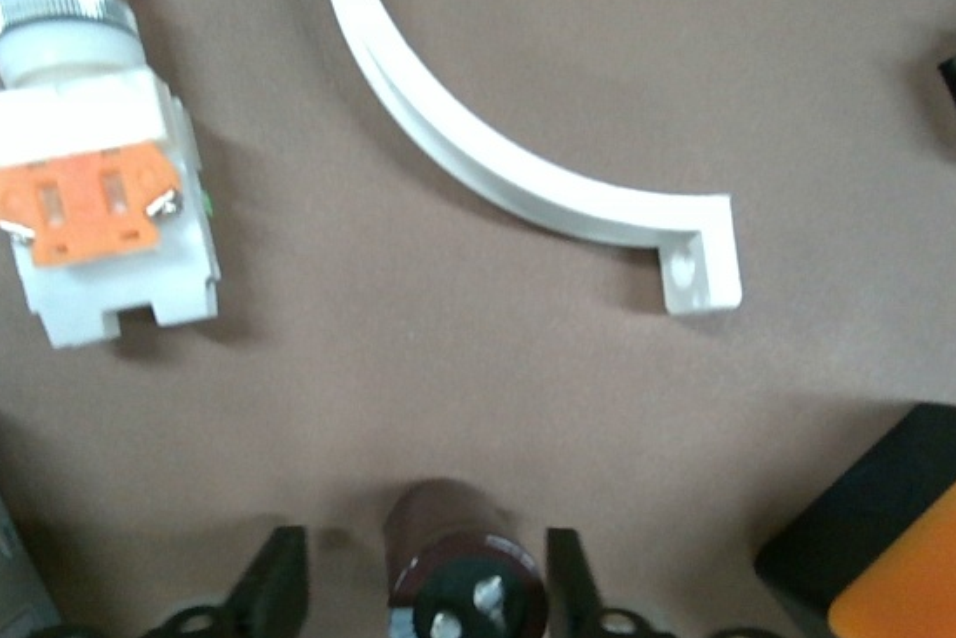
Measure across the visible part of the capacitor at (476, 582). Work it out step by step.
True span ≈ 2.7 cm
Edges: (389, 588), (541, 579)
Span in pixels = √((541 − 389)² + (588 − 579)²) = 152 px
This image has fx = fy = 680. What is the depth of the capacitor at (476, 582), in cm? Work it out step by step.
Depth = focal length × true span ÷ span in pixels = 680 × 2.7 ÷ 152 = 12.1 cm
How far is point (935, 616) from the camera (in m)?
0.133
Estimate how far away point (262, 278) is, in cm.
16.0
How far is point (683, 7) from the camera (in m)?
0.174
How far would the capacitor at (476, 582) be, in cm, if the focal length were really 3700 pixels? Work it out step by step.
Depth = focal length × true span ÷ span in pixels = 3700 × 2.7 ÷ 152 = 65.7 cm
